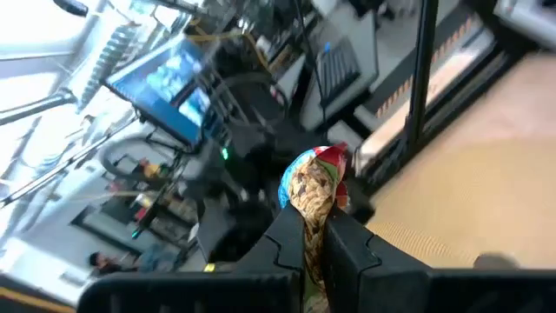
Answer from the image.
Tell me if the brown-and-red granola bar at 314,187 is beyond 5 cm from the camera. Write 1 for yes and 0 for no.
1
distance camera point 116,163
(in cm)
467 cm
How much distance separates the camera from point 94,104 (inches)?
174 in
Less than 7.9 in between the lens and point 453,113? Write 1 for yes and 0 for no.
0
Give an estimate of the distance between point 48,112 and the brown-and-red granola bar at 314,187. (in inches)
203 in
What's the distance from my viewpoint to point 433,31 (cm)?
44 cm
